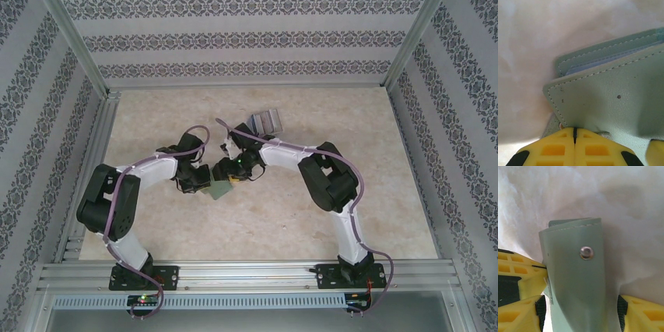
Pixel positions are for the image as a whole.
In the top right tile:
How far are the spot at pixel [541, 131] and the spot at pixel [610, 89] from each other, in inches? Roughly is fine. approx. 2 in
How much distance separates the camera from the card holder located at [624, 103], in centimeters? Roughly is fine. approx. 8 cm
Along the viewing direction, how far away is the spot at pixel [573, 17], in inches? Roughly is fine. approx. 3 in
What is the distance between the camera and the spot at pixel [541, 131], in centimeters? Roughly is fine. approx. 9 cm
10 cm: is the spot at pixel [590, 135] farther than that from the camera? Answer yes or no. no
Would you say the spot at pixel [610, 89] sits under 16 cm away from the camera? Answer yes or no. yes
